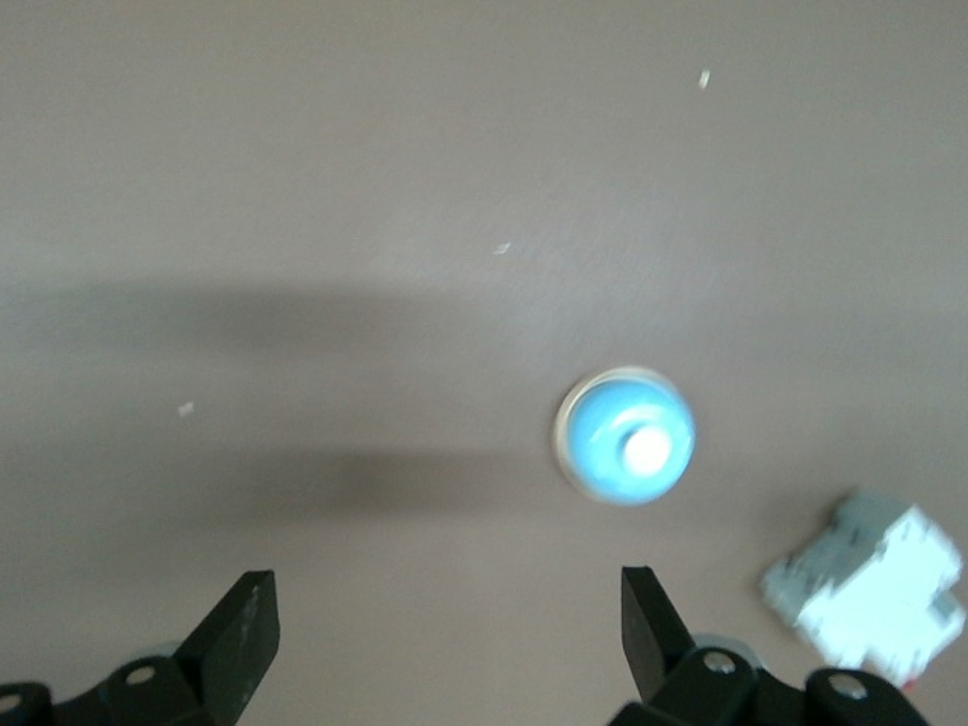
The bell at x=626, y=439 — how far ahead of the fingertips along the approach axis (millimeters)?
94 millimeters
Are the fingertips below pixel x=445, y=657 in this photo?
no
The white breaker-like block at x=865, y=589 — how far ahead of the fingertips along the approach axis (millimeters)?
106 millimeters
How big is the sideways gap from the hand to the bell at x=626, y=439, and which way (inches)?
right: 2.9 inches
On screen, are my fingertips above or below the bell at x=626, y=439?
below
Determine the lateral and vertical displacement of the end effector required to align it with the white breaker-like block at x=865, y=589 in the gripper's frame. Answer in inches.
right: 7.6 inches, down: 2.4 inches
